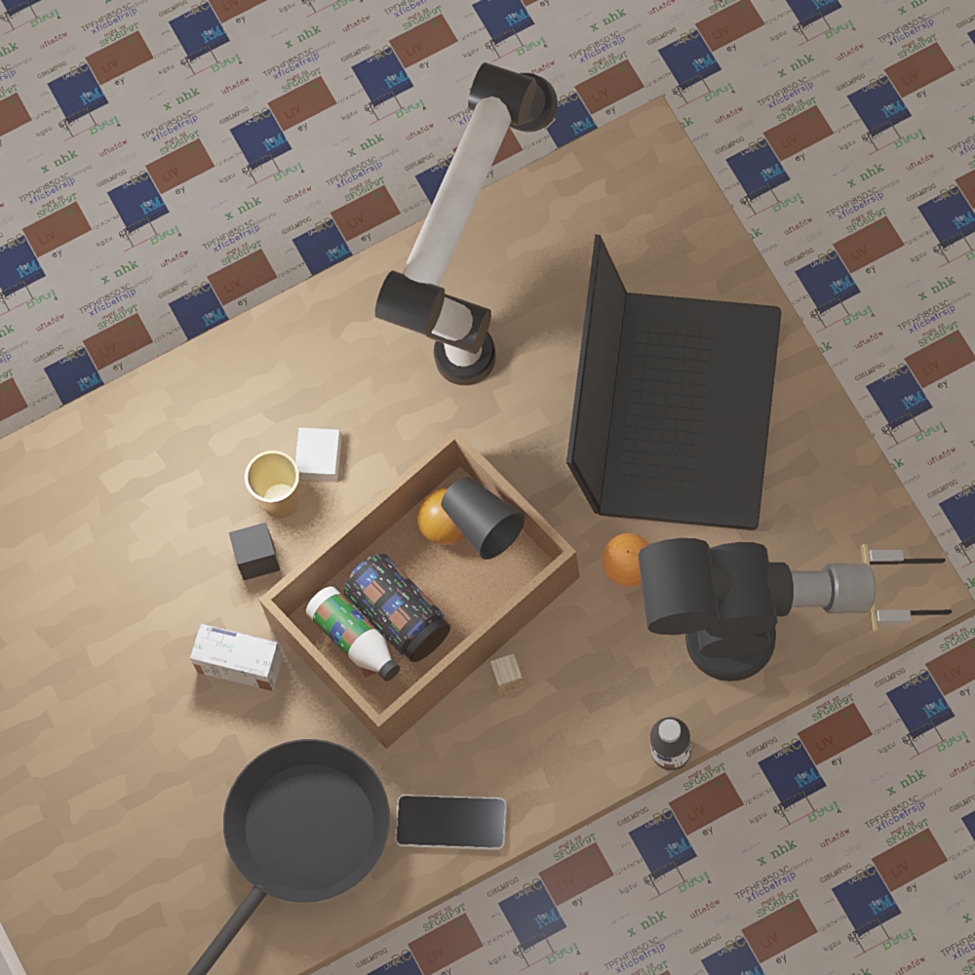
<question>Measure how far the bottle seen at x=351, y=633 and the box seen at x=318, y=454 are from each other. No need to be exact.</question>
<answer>0.3 m</answer>
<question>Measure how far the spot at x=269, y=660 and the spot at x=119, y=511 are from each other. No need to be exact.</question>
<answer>0.4 m</answer>
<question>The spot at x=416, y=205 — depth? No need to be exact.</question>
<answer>6.4 m</answer>
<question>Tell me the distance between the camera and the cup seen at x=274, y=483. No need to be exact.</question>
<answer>5.6 m</answer>
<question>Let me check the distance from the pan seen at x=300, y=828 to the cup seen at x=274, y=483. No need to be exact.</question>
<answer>0.5 m</answer>
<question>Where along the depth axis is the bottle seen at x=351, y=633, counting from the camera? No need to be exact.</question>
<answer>5.4 m</answer>
